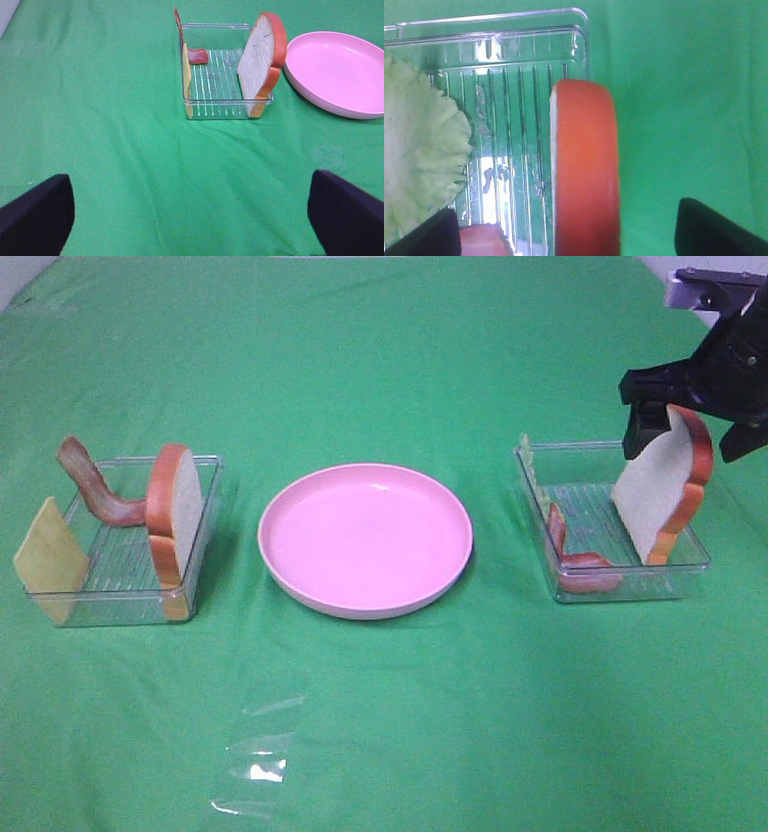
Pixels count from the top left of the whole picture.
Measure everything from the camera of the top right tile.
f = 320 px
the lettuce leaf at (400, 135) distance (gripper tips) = 137 mm
